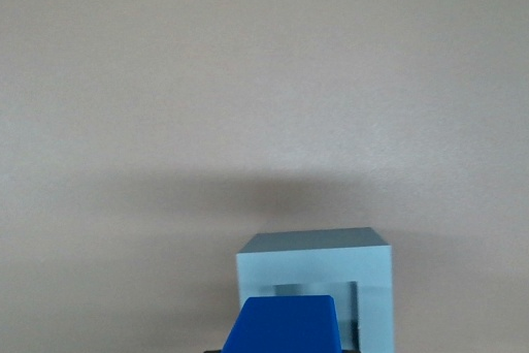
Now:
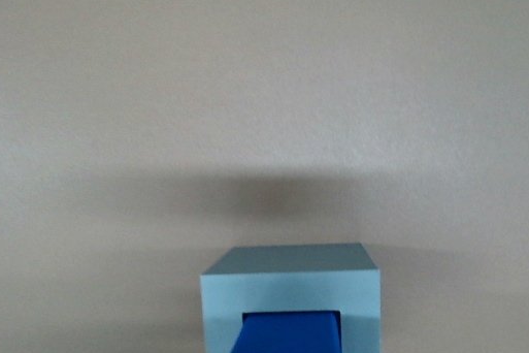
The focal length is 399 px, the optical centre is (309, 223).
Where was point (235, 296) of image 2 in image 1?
[267, 271]
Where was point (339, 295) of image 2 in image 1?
[355, 270]
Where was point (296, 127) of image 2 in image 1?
[315, 127]
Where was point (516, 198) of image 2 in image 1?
[510, 192]
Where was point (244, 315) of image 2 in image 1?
[273, 287]
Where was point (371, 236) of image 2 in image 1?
[381, 225]
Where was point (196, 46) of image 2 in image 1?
[227, 55]
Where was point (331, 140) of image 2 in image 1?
[346, 139]
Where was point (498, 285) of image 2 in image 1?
[494, 270]
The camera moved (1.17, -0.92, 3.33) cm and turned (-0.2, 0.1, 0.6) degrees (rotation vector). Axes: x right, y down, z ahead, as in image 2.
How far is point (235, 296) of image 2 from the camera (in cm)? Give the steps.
Match in image 1: (267, 271)
Lens distortion: small
Without the rotation = (267, 271) rotated by (0.2, -0.1, -0.6) degrees = (267, 270)
Parallax in x = 267 - 235 = 32 px
Pixels from centre = 267 - 309 = -42 px
Depth = (focal length · move right - pixels from centre · move ahead) / parallax = (399 · 1.17 - (-42) · 3.33) / 32 = (466.83 - (-139.86)) / 32 = 606.69 / 32 = 19.0 cm
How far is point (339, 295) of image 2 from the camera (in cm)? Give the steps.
Match in image 1: (355, 270)
Lens distortion: small
Without the rotation = (355, 270) rotated by (0.2, -0.1, -0.6) degrees = (355, 268)
Parallax in y = 268 - 295 = -27 px
Pixels from centre = 268 - 223 = 45 px
Depth = (focal length · move down - pixels from centre · move ahead) / parallax = (399 · (-0.92) - 45 · 3.33) / (-27) = (-367.08 - 149.85) / (-27) = -516.93 / (-27) = 19.1 cm
